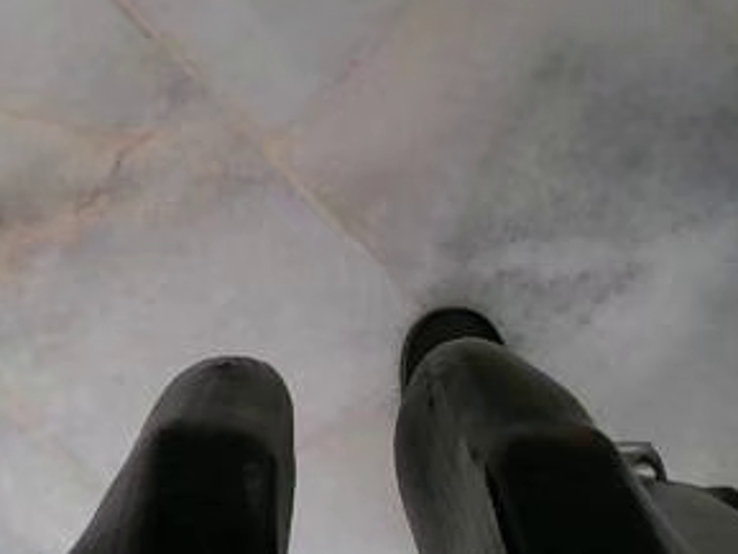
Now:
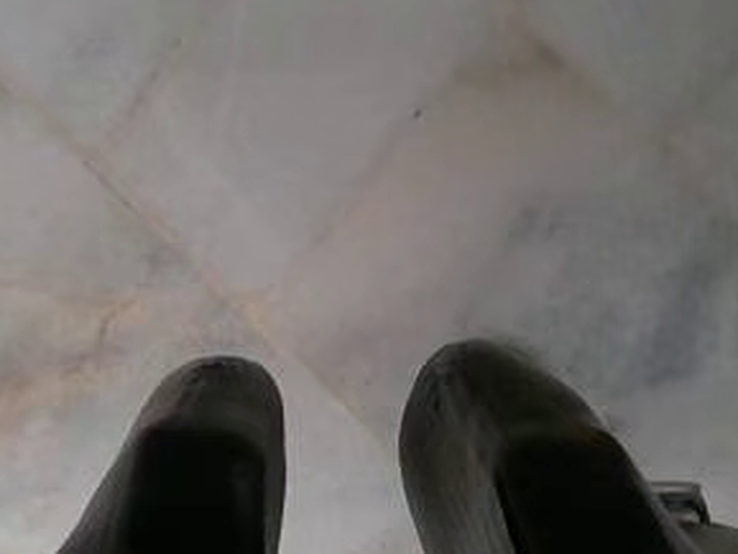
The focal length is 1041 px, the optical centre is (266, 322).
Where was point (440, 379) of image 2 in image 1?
on the gripper
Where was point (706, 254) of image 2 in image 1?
[731, 101]
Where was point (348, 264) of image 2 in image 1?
[372, 101]
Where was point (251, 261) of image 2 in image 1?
[273, 96]
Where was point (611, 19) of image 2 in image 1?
out of view
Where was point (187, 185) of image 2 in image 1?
[210, 16]
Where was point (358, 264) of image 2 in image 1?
[382, 101]
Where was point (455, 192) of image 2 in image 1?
[483, 31]
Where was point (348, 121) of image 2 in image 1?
out of view
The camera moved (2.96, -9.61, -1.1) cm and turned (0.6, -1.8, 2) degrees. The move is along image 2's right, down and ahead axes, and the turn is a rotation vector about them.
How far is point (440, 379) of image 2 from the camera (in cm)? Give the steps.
Same point in image 1: it moves with the camera, so can't triangulate
Depth ≈ 13.0 cm
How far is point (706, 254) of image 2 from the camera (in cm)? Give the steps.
Same point in image 1: (731, 101)
Lens distortion: small
Corrected for the turn = (731, 101) rotated by (-0.6, 1.8, -2) degrees = (762, 92)
Parallax in y = 92 − 254 = -162 px
Pixels from centre = 92 − 322 = -230 px
Depth = (focal length × move down − pixels from centre × move ahead) ÷ parallax = (1041 × (-9.61) − (-230) × (-1.1)) ÷ (-162) = (-10004.01 − 253) ÷ (-162) = -10257.01 ÷ (-162) = 63.3 cm
